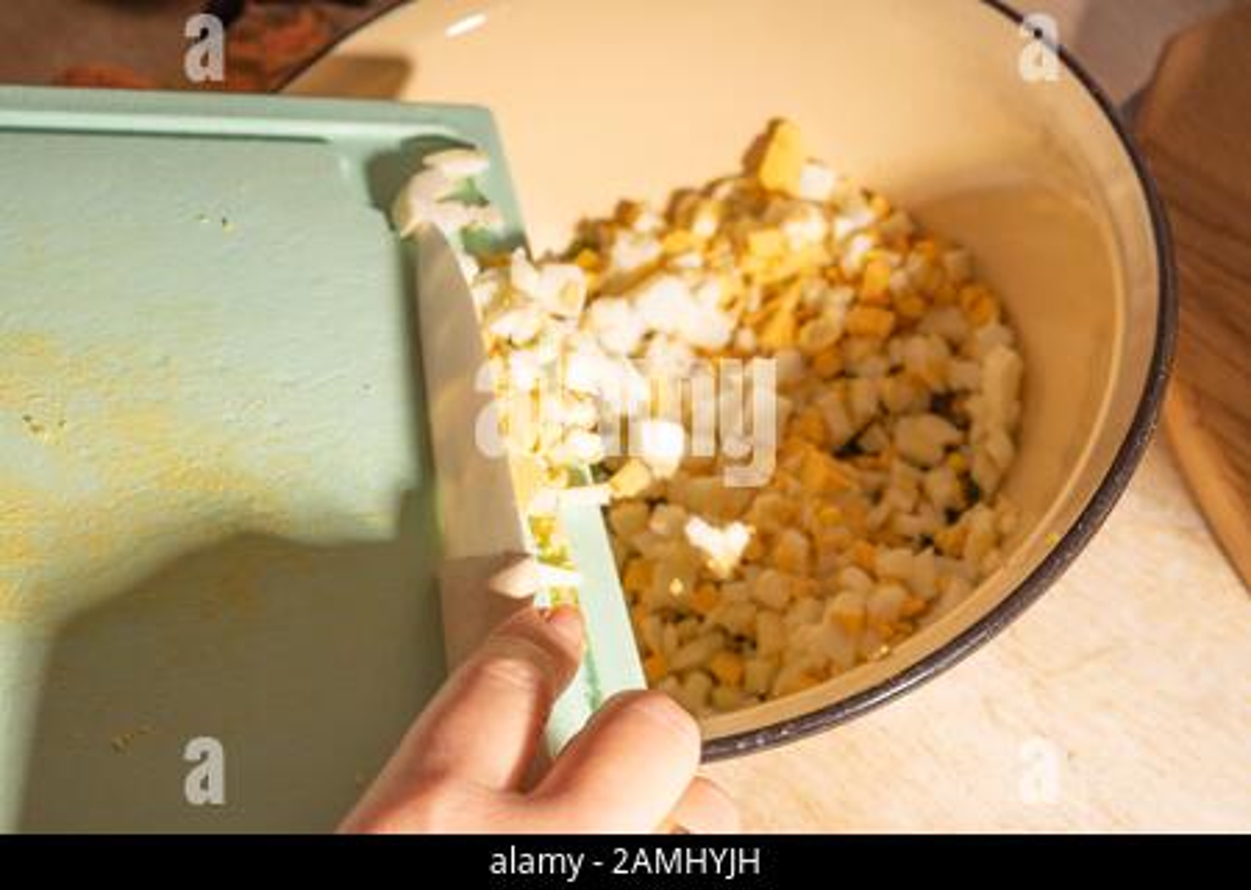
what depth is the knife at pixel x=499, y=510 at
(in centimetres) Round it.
62 centimetres.
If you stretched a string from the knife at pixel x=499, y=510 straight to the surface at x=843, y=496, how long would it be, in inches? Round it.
7 inches.
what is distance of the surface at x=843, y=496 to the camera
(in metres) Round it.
0.76 metres.
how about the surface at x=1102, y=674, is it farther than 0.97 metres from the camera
Nope.
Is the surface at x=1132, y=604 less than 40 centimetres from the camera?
Nope.
